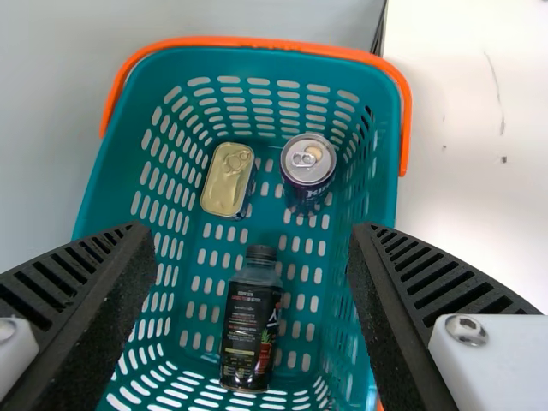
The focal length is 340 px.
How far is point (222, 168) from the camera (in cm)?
44.8
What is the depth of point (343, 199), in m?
0.432
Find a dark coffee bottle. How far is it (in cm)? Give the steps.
Pixel: (252, 330)
Edges: (241, 391), (261, 245)
Apparent size = √((261 - 241)² + (391 - 245)²) = 147 px
Real size ≈ 16.2 cm
Depth = focal length × real size / apparent size = 340 × 16.2 / 147 = 37.5 cm
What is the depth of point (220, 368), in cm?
37.9
